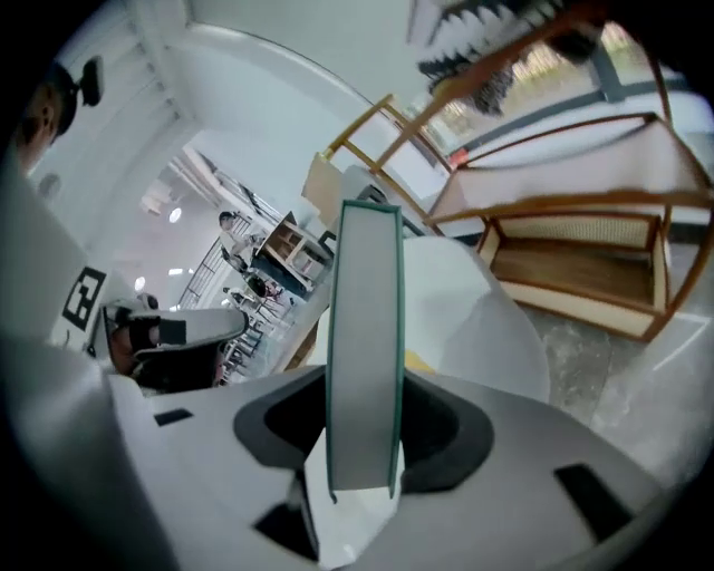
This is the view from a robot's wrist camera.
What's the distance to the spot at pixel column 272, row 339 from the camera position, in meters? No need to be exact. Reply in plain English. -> Along the camera's viewing axis, the spot at pixel column 272, row 339 is 2.13 meters out.
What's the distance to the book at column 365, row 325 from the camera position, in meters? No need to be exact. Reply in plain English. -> Along the camera's viewing axis, the book at column 365, row 325 is 0.09 meters out.
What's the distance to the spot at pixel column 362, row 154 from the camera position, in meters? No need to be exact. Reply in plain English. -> Along the camera's viewing axis, the spot at pixel column 362, row 154 is 0.39 meters out.
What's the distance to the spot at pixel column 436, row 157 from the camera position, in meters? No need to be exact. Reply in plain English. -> Along the camera's viewing axis, the spot at pixel column 436, row 157 is 0.48 meters out.
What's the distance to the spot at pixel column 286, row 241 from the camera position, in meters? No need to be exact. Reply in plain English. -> Along the camera's viewing axis, the spot at pixel column 286, row 241 is 2.47 meters out.
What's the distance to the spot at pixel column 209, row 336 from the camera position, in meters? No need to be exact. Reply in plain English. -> Along the camera's viewing axis, the spot at pixel column 209, row 336 is 0.11 meters out.
